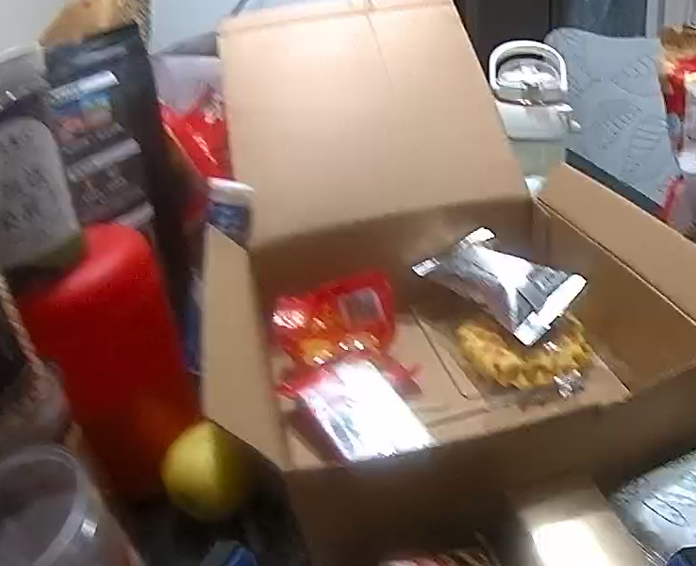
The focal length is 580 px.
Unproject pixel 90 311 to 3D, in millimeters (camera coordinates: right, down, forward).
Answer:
(-133, 10, 278)

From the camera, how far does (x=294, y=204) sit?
0.442 metres

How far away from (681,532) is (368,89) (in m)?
0.413

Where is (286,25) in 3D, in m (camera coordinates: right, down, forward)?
(-0.066, -0.244, 0.511)

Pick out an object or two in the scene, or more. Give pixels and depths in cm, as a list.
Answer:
- red canister (107,336): 28.7 cm
- lemon (202,474): 29.2 cm
- open cardboard box (645,281): 32.5 cm
- plastic cup (24,535): 22.3 cm

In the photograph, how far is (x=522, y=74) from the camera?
657 millimetres

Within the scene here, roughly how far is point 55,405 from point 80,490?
0.067 meters

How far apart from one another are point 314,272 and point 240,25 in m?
0.260

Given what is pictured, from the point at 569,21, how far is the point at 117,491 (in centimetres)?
230.8

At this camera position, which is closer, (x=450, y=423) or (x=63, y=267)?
(x=63, y=267)

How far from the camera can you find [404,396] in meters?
0.382

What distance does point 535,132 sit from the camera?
658mm

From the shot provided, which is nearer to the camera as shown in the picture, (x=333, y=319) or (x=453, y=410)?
(x=453, y=410)

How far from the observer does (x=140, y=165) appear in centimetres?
39.5

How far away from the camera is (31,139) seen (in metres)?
0.243

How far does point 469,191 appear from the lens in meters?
0.455

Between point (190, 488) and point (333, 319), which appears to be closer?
point (190, 488)

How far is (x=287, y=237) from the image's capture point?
0.433 m
